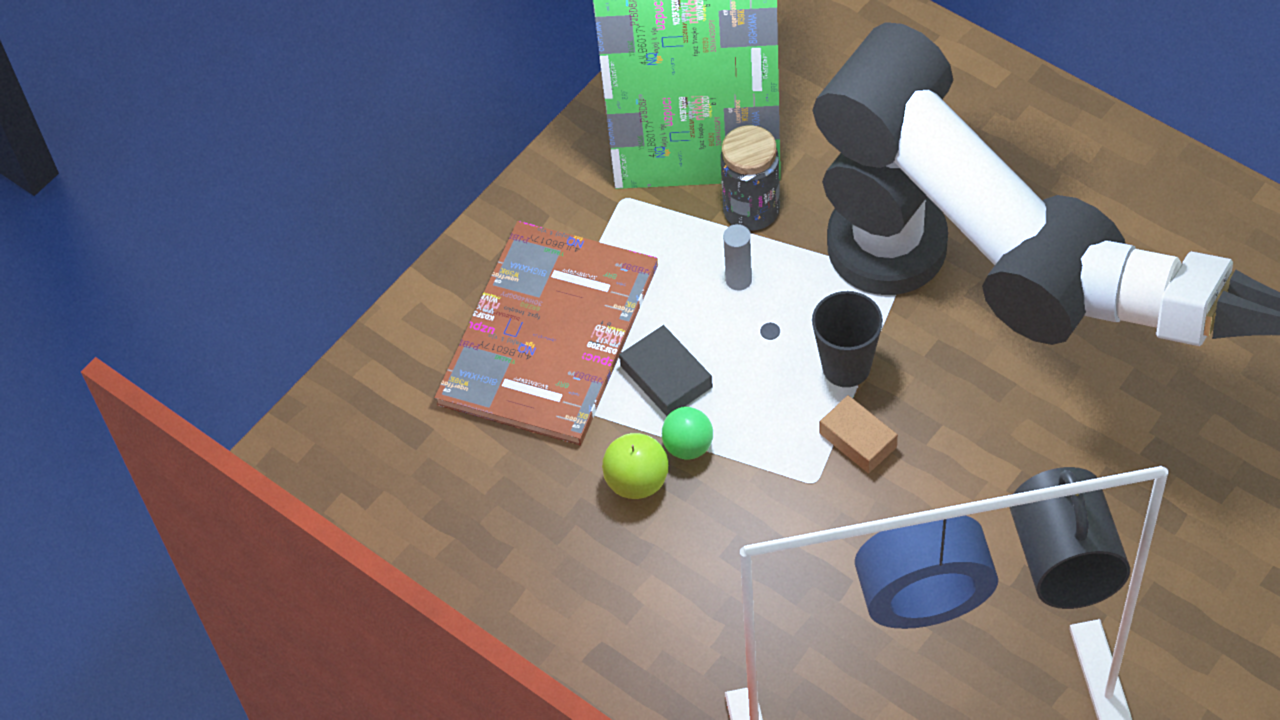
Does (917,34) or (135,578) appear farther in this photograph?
(135,578)

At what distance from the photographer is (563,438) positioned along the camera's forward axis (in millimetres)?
2506

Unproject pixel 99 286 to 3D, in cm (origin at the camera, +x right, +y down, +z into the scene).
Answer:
(-82.3, -11.2, 365.2)

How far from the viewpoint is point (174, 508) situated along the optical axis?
239.6 centimetres

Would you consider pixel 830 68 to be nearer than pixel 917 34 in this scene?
No

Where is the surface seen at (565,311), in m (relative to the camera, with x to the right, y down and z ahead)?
(-0.080, -0.052, 2.575)

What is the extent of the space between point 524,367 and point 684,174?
299mm

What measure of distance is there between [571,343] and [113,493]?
1150mm

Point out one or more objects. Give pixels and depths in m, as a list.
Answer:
- ball (687, 433): 2.443 m
- mug (1070, 542): 1.962 m

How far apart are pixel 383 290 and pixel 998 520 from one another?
1432 millimetres

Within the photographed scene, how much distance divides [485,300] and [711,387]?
267 millimetres

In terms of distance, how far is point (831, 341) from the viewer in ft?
8.292

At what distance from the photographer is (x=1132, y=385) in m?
2.501

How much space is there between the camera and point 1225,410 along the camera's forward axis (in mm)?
2478

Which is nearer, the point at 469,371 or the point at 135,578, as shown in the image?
the point at 469,371

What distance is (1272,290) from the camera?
2.271 meters

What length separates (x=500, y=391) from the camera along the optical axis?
2.526 meters

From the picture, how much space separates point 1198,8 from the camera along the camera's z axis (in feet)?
12.506
